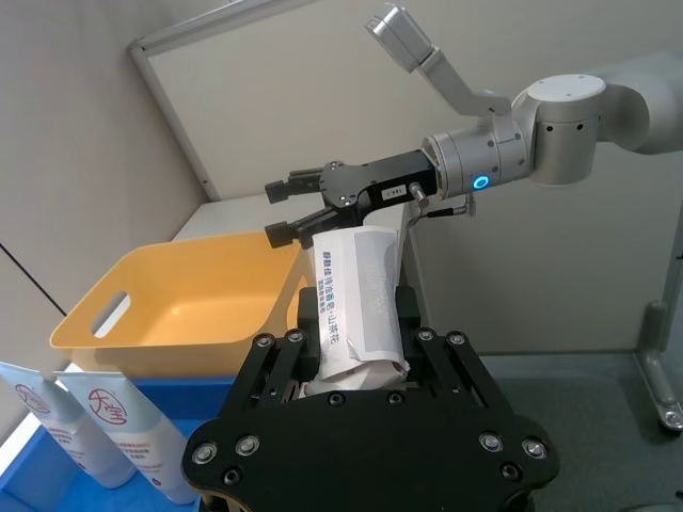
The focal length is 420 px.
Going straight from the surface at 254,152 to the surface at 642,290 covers 38.5 inches.
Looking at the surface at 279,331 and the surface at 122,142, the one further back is the surface at 122,142.
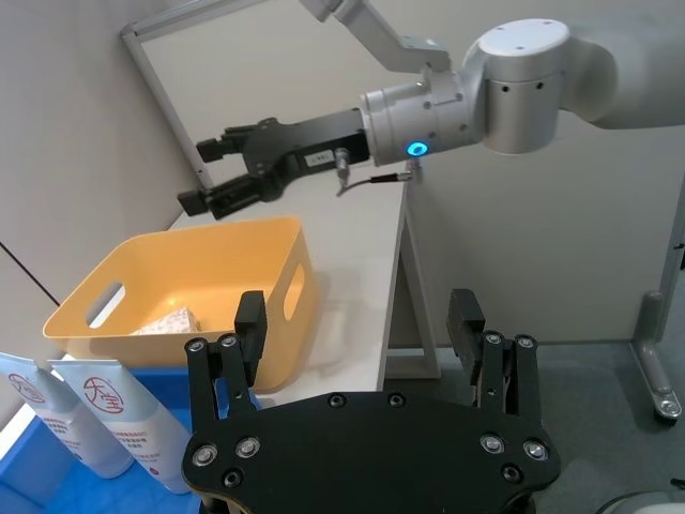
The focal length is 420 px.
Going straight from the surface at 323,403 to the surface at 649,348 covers 52.0 inches.
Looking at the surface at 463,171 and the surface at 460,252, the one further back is the surface at 460,252.
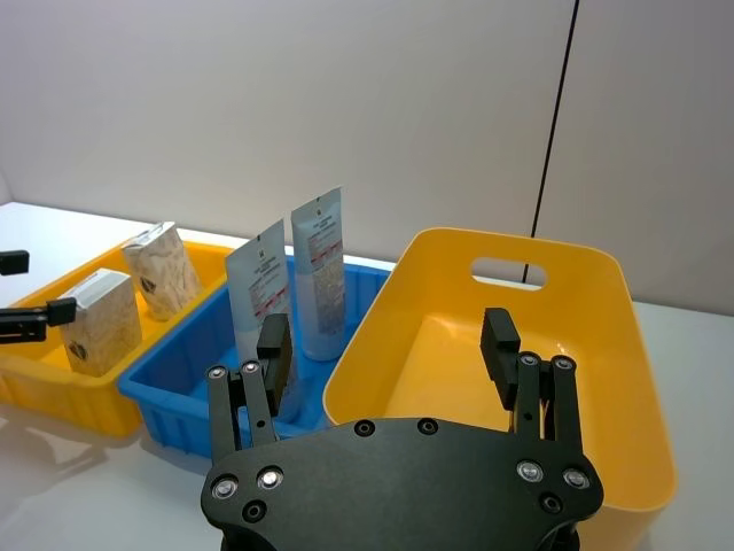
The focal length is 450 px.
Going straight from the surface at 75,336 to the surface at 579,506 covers 16.3 inches.
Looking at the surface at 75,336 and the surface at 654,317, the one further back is the surface at 654,317.
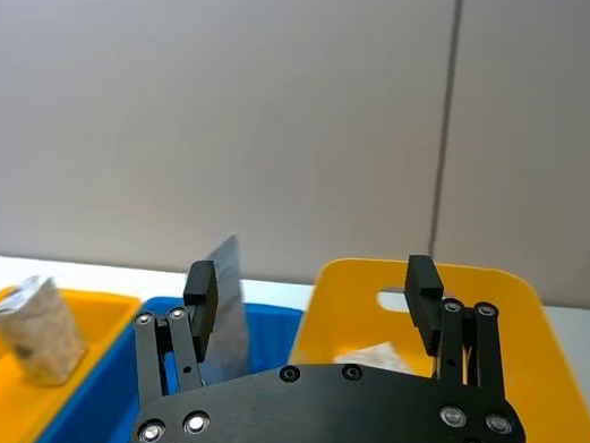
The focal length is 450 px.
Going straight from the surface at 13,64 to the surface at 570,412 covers 27.6 inches.
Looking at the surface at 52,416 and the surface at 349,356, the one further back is the surface at 349,356.
